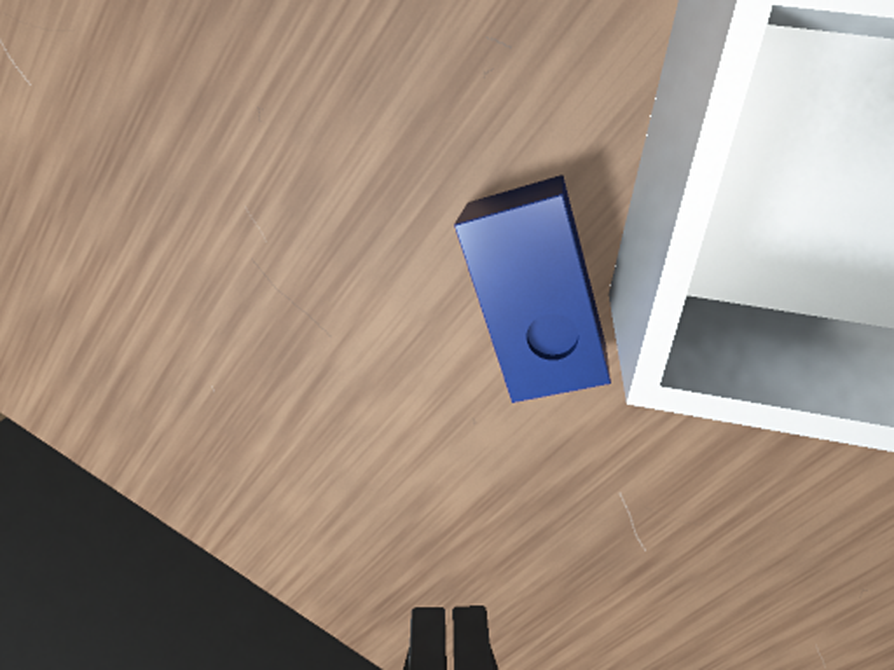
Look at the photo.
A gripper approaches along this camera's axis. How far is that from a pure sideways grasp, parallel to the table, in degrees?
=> 63°
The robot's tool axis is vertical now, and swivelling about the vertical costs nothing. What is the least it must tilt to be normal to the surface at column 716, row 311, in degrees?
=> 90°
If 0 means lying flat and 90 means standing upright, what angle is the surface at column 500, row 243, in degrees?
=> 0°
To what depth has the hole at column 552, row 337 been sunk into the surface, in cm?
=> 0.5 centimetres
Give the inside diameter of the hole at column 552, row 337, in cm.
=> 1.9 centimetres
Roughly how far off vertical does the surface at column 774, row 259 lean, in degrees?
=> 90°
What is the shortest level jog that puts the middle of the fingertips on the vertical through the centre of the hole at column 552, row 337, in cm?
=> 2.1 centimetres
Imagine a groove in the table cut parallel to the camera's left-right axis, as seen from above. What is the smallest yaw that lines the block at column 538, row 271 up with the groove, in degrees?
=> 72°
